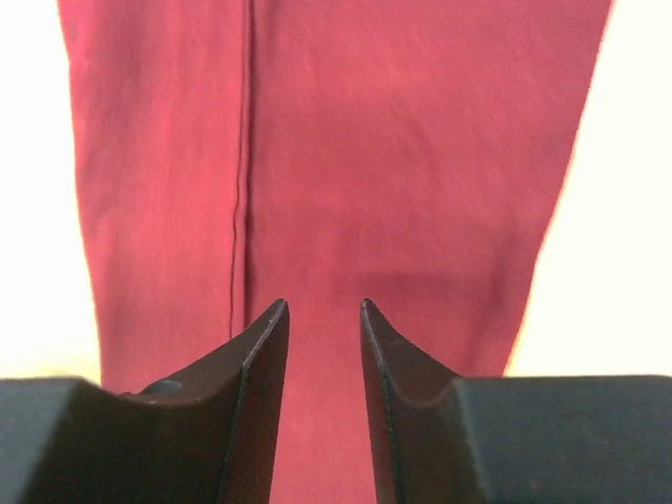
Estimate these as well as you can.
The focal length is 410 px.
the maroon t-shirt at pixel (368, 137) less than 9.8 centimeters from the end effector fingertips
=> Yes
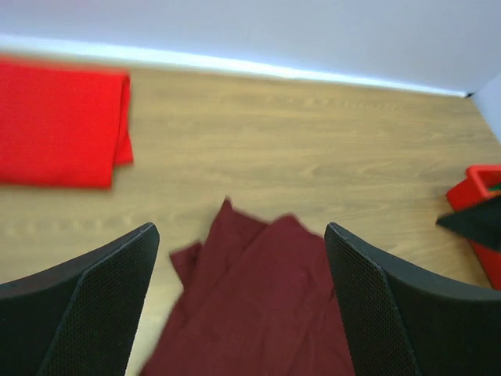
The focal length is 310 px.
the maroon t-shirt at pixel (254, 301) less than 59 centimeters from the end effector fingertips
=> Yes
